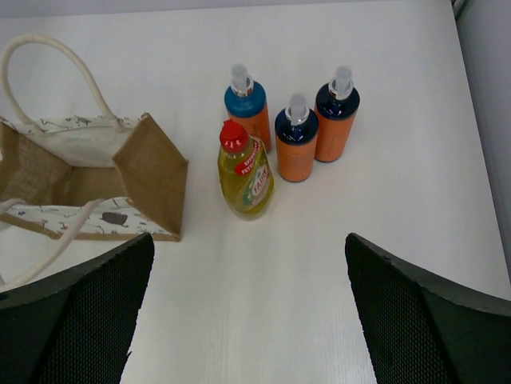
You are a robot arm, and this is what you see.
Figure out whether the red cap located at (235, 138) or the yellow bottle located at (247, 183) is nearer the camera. red cap
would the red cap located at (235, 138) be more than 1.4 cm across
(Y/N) Y
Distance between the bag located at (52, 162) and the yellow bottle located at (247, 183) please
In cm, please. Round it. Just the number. 33
